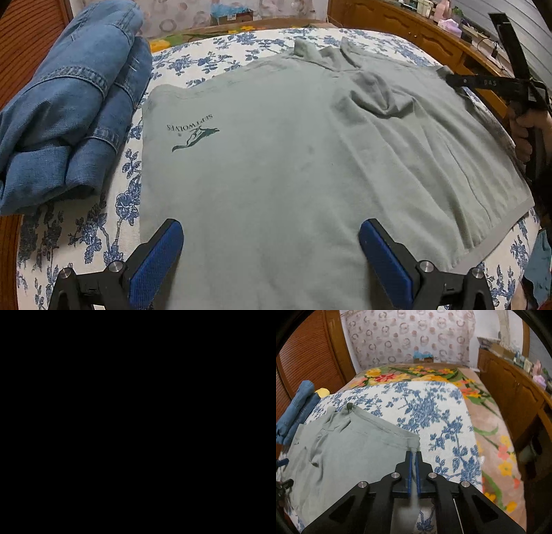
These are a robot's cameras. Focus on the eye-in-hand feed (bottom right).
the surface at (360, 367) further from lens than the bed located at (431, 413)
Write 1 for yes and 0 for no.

1

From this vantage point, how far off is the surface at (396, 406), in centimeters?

22 centimeters

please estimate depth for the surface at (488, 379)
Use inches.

47 inches

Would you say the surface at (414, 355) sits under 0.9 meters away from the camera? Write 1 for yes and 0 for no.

0

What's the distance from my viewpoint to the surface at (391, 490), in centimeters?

7 centimeters

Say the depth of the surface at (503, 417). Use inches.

37 inches

